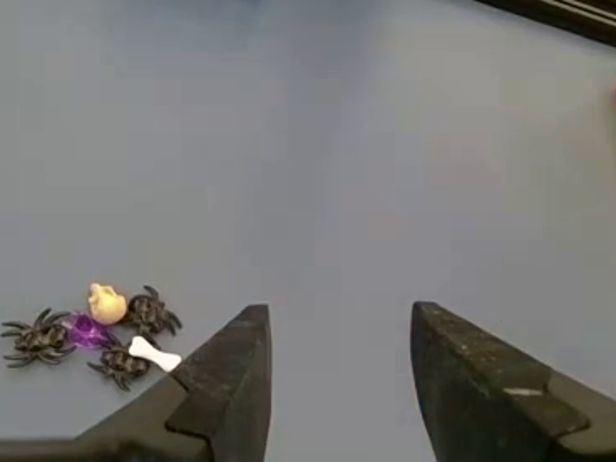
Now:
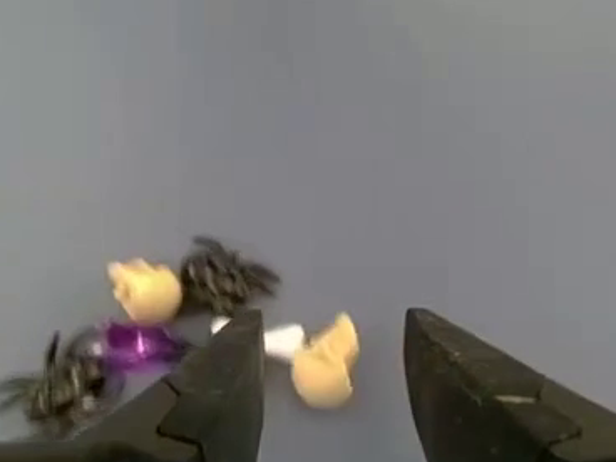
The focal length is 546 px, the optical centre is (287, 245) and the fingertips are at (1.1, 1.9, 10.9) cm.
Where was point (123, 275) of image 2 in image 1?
[98, 291]
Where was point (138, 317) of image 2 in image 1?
[97, 316]
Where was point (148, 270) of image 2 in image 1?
[113, 293]
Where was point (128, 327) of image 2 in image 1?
[90, 319]
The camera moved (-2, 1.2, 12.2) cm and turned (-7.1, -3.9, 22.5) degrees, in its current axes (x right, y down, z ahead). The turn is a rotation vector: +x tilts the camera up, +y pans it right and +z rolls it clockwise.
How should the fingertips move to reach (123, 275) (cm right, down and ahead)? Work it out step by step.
In image 1: (98, 291)
Lens distortion: small
With the camera's turn undone = (98, 291) rotated by (7.1, 3.9, -22.5) degrees = (157, 284)
Shift in x = 157 - 123 = 34 px
Pixels from centre = 157 - 287 = -130 px
Depth = (focal length × move right - pixels from centre × move ahead) / shift = (546 × (-2) - (-130) × 12.2) / 34 = (-1092 - (-1586)) / 34 = 494 / 34 = 14.5 cm
Right of the camera = (x - centre x) × depth / focal length = (123 - 287) × 14.5 / 546 = -4.4 cm
Down from the camera = (y - centre y) × depth / focal length = (275 - 245) × 14.5 / 546 = 0.8 cm
Offset = (right, down, depth) - fingertips = (-4.4, 0.8, 14.5) - (1.1, 1.9, 10.9) = (-5.5, -1.1, 3.6) cm
Between the fingers? no
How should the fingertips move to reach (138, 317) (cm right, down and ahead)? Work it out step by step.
In image 1: (97, 316)
Lens distortion: small, but the parallax is too slight for a reliable depth
Estimated depth ≈ 14.6 cm
Right of the camera = (x - centre x) × depth / focal length = (138 - 287) × 14.6 / 546 = -4.0 cm
Down from the camera = (y - centre y) × depth / focal length = (317 - 245) × 14.6 / 546 = 1.9 cm
Offset = (right, down, depth) - fingertips = (-4.0, 1.9, 14.6) - (1.1, 1.9, 10.9) = (-5.1, 0.0, 3.7) cm
Between the fingers? no
